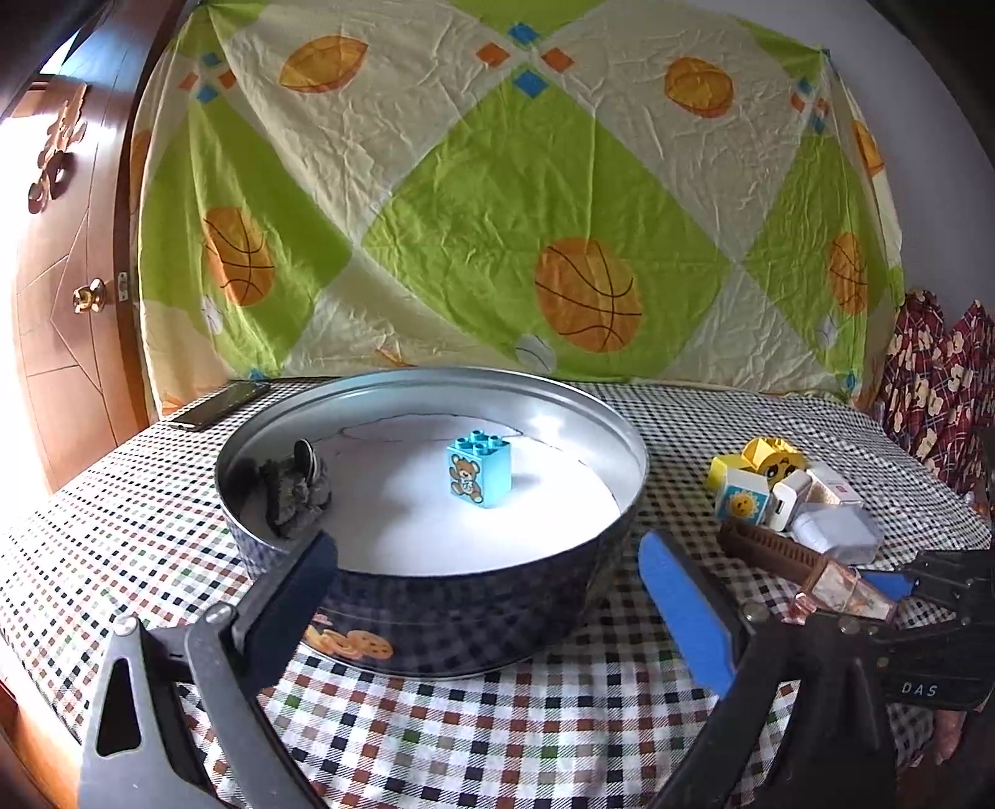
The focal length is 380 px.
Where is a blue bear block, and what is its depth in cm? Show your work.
Pixel: (477, 472)
Edge pixels: (478, 430), (480, 507)
Size in pixels = √((480 − 478)² + (507 − 430)²) = 77 px
Real size ≈ 5.3 cm
Distance = focal length × real size / size in pixels = 380 × 5.3 / 77 = 26.2 cm
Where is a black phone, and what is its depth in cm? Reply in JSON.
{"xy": [218, 405], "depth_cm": 42.4}
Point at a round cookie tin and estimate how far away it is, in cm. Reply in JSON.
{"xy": [436, 623], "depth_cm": 12.0}
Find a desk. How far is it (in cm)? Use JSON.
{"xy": [485, 735], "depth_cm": 11.4}
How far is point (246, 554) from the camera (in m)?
0.134
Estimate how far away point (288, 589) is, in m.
0.078
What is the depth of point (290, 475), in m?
0.226
